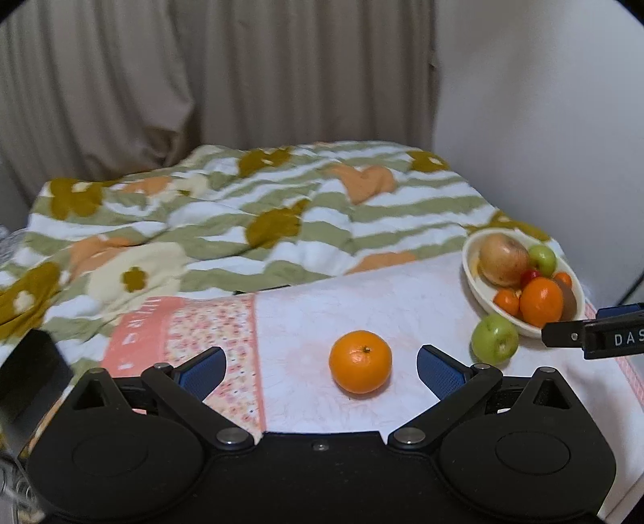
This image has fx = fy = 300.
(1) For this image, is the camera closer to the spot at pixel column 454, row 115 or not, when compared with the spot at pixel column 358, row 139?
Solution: Yes
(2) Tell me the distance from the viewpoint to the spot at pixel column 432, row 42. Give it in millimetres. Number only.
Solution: 996
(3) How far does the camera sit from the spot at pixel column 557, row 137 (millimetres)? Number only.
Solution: 627
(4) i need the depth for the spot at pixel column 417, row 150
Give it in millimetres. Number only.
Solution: 1181
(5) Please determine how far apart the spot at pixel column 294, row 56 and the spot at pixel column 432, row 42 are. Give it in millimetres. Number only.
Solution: 648
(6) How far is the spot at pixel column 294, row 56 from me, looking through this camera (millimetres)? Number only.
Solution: 1031
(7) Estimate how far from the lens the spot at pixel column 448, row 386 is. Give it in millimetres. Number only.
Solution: 108
